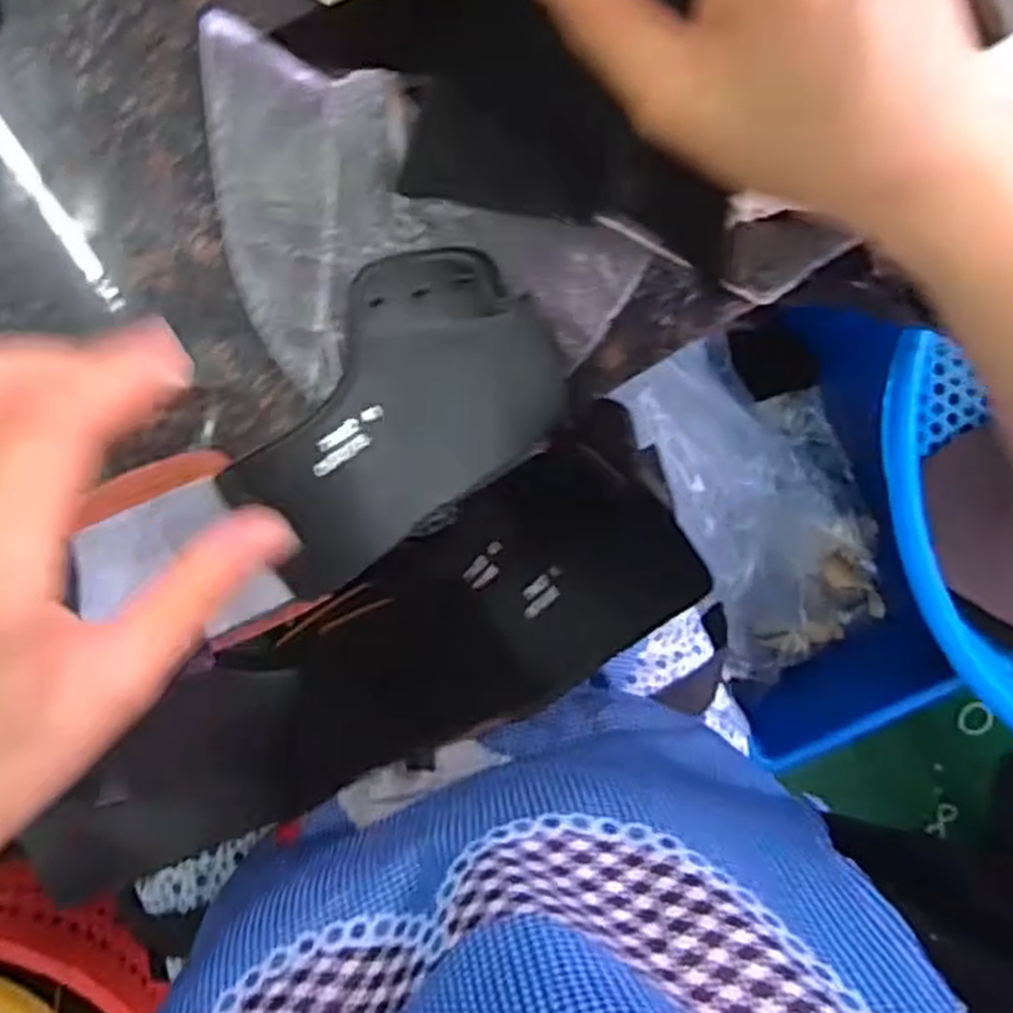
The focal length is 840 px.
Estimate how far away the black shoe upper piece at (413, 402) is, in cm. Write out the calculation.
Opposite edges: (233, 508), (523, 298)
Physical size ≈ 13.2 cm
Size in the image = sqrt((523 - 233)^2 + (508 - 298)^2) = 358 px
Depth = focal length * physical size / size in the image = 840 * 13.2 / 358 = 31.0 cm
